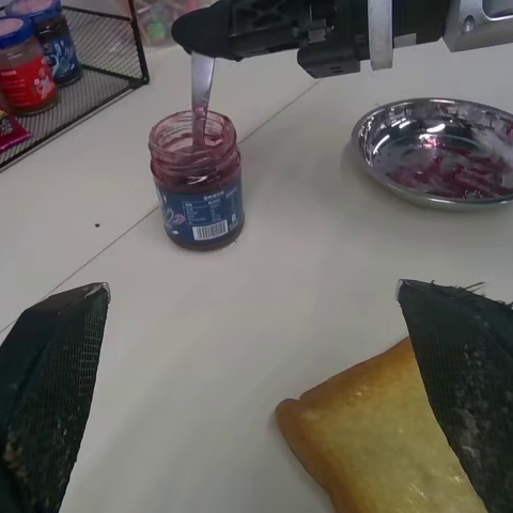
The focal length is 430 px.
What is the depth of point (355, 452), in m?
0.181
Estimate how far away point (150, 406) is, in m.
0.222
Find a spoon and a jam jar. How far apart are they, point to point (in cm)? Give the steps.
Spoon: at (202, 90), depth ≈ 25.0 cm
Jam jar: at (195, 182), depth ≈ 25.1 cm
Offset across the image ≈ 5.5 cm
Depth offset = 25.1 - 25.0 = 0.1 cm
Total distance = sqrt(offset across the image^2 + depth offset^2) = sqrt(5.5^2 + 0.1^2) = 5.5 cm
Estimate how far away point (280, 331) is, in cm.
24.7
